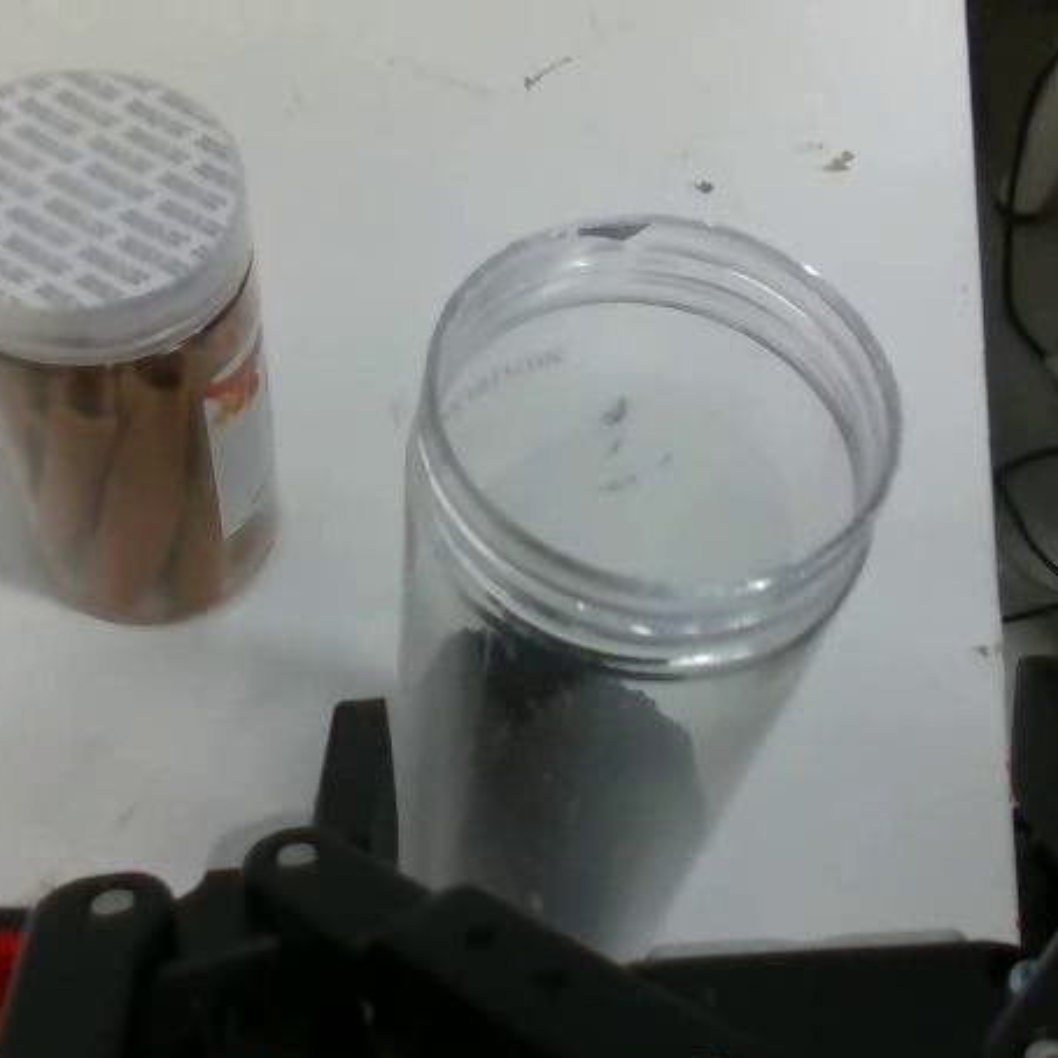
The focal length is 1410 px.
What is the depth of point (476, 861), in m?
0.251
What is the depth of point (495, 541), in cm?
17.2
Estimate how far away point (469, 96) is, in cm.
46.5
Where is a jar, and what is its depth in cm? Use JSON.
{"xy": [653, 586], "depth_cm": 16.6}
